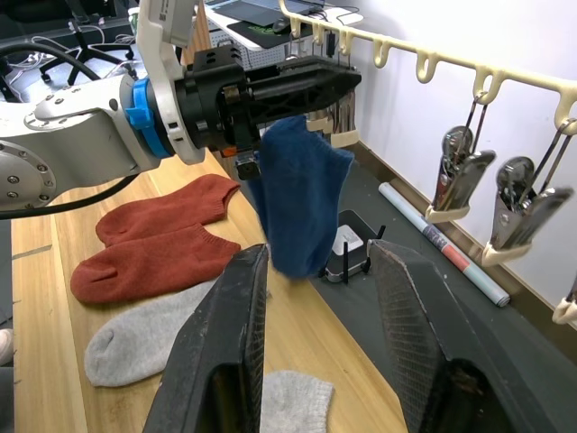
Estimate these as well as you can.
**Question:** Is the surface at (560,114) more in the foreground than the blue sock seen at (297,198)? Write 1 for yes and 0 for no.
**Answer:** 1

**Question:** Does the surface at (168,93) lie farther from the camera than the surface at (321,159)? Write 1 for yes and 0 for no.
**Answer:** 0

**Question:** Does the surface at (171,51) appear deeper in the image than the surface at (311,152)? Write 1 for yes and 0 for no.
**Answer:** 0

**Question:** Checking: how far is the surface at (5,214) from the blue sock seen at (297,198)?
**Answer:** 0.219 m

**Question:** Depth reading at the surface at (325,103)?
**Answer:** 0.239 m

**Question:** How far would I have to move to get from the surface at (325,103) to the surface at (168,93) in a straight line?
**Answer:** 0.101 m

